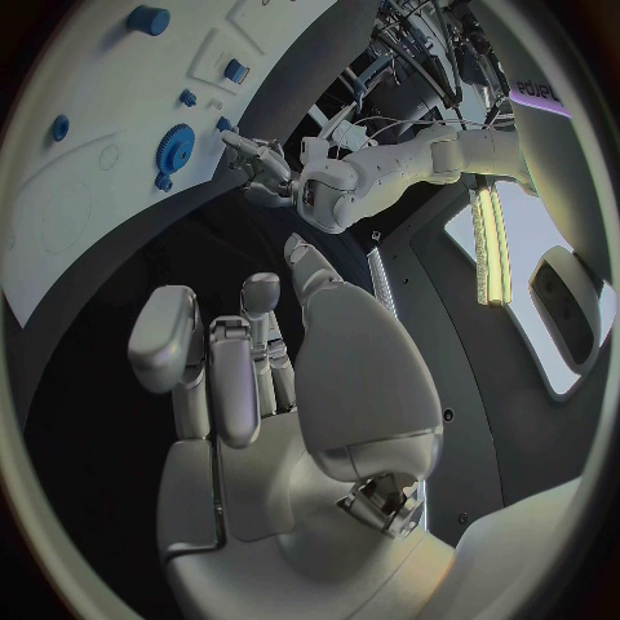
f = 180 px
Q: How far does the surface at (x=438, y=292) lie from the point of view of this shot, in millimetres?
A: The surface at (x=438, y=292) sits about 1585 millimetres away.
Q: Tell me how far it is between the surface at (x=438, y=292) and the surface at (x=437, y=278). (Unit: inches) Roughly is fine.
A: About 7 inches.
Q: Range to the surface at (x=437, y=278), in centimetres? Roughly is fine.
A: Somewhere near 166 centimetres.
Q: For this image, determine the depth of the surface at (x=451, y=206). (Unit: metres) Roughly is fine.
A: I'd say 1.83 metres.
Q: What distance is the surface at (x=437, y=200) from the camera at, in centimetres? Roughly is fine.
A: Roughly 211 centimetres from the viewpoint.
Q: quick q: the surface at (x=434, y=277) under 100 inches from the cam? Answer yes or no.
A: yes
